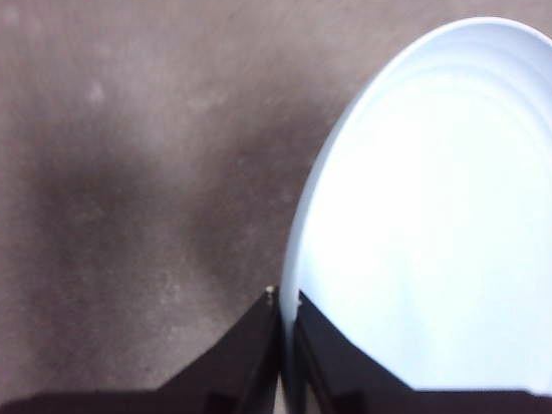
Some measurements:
Depth reading at the spot at pixel (465, 272)?
19.2 centimetres.

Which is farther from the spot the photo was taken from, the spot at pixel (143, 102) or the spot at pixel (30, 199)?
The spot at pixel (143, 102).

How much more remote from the camera is the spot at pixel (334, 67) than the spot at pixel (275, 308)?
27.4 centimetres.

Is the spot at pixel (39, 142) further away from the camera than the spot at pixel (197, 58)?
No.

